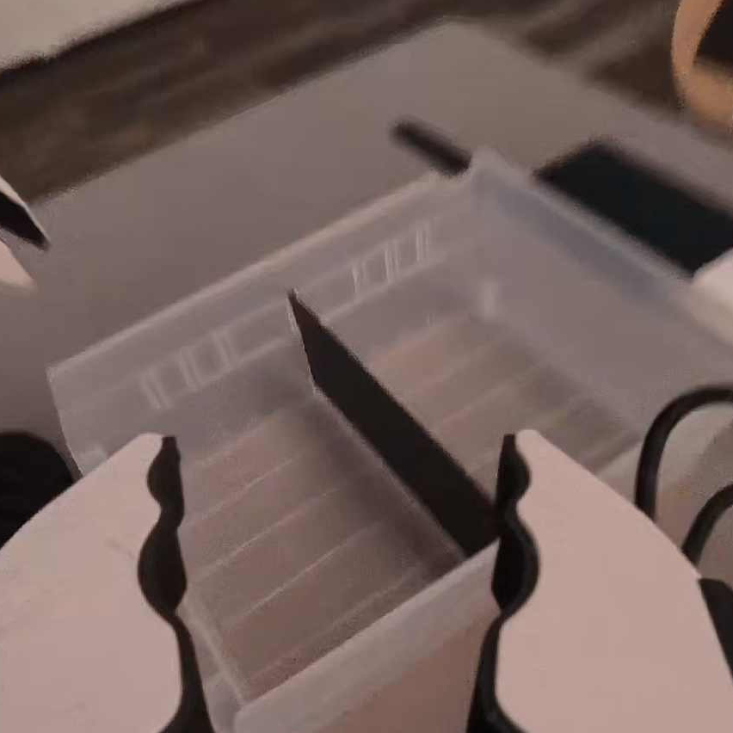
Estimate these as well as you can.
<question>How far is pixel (657, 46) beyond pixel (391, 218) as seen from the camera? Reply in plain English.</question>
<answer>1849 mm behind.</answer>
<question>What's the length of the vector from pixel (69, 400) to pixel (657, 46)? Reply in plain English.</question>
<answer>Close to 2354 mm.</answer>
<question>Need the farther of pixel (312, 132) and pixel (449, 226) from the camera. Reply in plain English.</question>
<answer>Pixel (312, 132) lies farther out.</answer>
<question>How much distance lies between pixel (640, 192) and pixel (312, 132), point to point? Reply in plain English.</question>
<answer>Estimated: 295 mm.</answer>
<question>Pixel (640, 192) is how far from the camera? Reply in plain English.</question>
<answer>Close to 566 mm.</answer>
